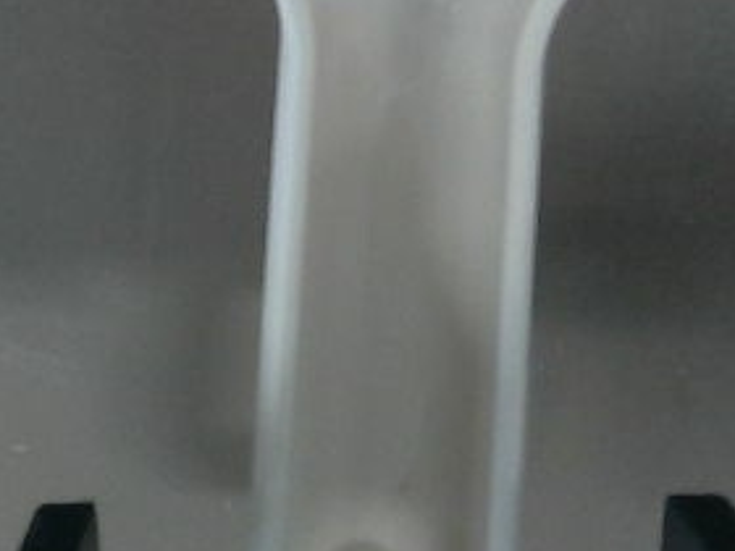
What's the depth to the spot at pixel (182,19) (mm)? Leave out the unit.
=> 206
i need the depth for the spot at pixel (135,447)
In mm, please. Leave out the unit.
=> 229
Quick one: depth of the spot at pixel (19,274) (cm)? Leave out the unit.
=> 21.8
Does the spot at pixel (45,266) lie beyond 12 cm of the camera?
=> yes
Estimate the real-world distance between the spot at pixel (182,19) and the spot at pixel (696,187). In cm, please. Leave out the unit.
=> 9.3
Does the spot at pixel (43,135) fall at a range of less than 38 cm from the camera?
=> yes
